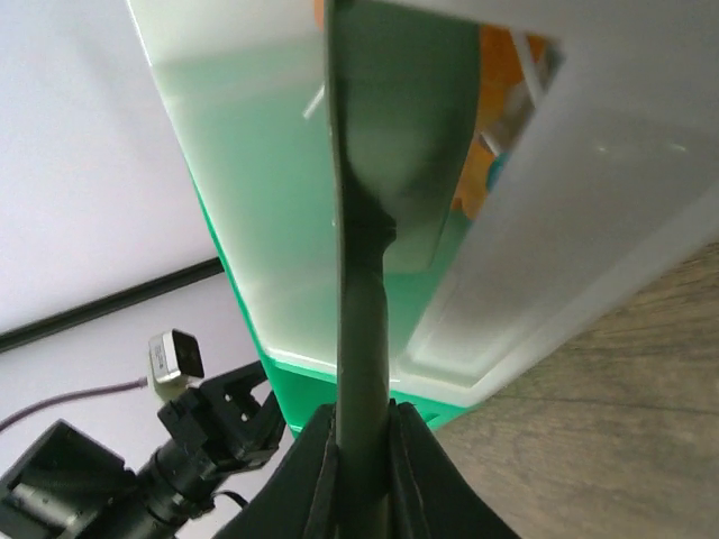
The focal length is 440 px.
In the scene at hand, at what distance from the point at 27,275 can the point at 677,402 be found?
29.31 inches

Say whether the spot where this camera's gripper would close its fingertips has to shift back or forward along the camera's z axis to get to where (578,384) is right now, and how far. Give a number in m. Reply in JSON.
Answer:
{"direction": "forward", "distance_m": 0.035}

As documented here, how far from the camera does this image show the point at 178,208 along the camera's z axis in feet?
2.049

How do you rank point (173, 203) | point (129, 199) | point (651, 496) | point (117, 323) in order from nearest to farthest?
point (651, 496) → point (129, 199) → point (173, 203) → point (117, 323)

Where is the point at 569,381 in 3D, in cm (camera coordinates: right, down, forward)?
(6.5, 3.4, 13.3)

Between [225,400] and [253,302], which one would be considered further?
[225,400]

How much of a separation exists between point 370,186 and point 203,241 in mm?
758

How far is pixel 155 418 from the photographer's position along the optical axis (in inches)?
32.18

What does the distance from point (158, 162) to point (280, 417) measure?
33.3 centimetres

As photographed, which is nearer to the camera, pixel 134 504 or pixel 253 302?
pixel 253 302

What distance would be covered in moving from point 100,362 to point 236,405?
62.8 cm

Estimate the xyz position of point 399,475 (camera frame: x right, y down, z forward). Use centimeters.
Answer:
(0.6, 3.1, 6.5)

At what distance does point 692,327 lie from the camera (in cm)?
9.0

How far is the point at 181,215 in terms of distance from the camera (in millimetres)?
651

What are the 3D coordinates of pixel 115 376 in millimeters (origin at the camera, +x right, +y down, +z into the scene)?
(-459, 204, 824)

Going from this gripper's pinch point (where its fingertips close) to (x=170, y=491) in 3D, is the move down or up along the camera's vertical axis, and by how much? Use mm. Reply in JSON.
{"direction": "down", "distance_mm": 133}

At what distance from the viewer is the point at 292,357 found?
134 millimetres

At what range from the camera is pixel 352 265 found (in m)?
0.087

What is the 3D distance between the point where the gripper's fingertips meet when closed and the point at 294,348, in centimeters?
4.5

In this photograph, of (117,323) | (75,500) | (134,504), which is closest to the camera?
(75,500)

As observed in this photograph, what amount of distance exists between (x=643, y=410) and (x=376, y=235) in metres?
0.083

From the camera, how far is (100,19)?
0.311 metres

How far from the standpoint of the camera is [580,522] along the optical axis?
0.518 feet

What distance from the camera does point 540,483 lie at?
0.173 m

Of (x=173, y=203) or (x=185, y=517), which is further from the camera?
(x=173, y=203)

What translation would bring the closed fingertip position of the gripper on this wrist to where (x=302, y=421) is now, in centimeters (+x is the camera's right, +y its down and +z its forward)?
(-3.0, 4.4, 13.1)

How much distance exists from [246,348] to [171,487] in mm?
563
